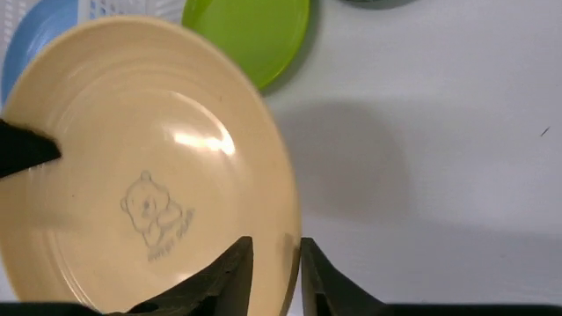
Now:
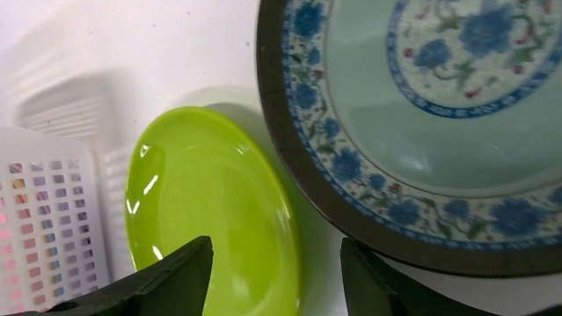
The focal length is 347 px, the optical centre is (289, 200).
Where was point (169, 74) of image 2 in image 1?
out of view
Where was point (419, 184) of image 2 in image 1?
out of view
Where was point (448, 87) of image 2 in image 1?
out of view
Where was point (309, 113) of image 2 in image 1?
out of view
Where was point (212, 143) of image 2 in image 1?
out of view
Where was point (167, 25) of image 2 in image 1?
out of view
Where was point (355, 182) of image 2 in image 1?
out of view
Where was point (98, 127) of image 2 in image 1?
out of view
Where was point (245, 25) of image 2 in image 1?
out of view
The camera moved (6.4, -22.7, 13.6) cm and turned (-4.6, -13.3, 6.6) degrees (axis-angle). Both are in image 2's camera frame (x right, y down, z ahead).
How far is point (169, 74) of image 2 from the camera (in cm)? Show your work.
In image 1: out of view, so can't triangulate
Estimated depth ≈ 20.8 cm
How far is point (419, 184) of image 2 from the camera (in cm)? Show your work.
In image 1: out of view, so can't triangulate
Estimated depth ≈ 12.5 cm
